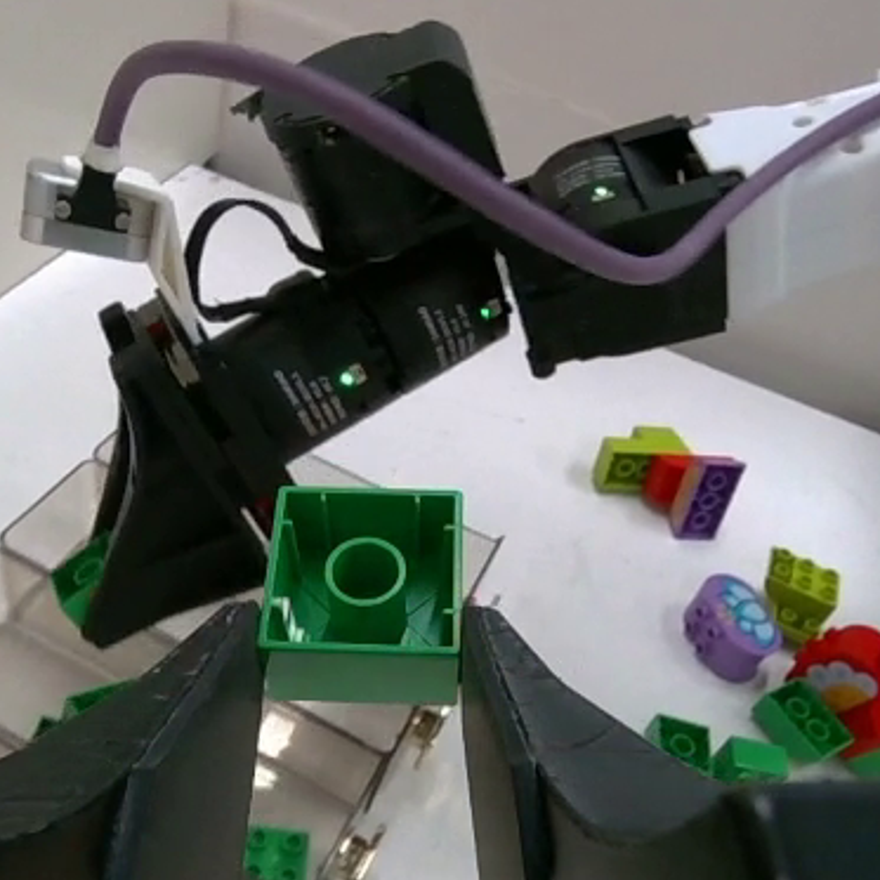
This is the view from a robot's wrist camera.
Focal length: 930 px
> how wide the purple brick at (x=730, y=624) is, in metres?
About 0.058 metres
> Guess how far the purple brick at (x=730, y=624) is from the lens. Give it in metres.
About 0.563 metres
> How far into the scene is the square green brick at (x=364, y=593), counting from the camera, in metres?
About 0.162 metres
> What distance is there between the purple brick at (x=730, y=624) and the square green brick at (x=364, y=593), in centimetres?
About 45.5 centimetres
